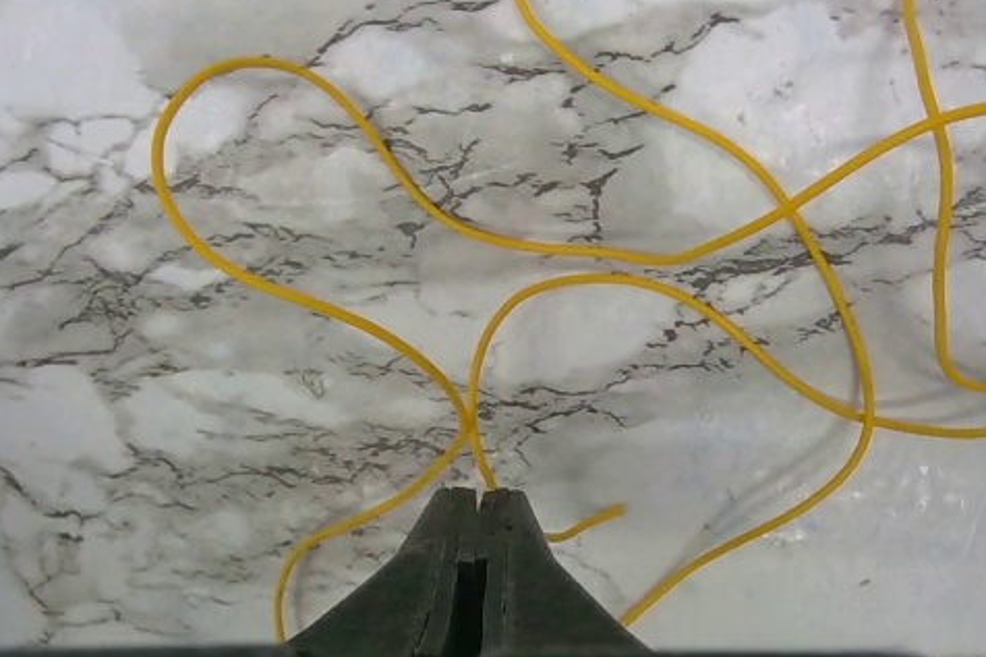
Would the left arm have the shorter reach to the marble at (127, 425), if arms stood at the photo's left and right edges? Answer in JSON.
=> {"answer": "yes"}
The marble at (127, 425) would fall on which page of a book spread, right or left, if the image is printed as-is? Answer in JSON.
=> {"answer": "left"}
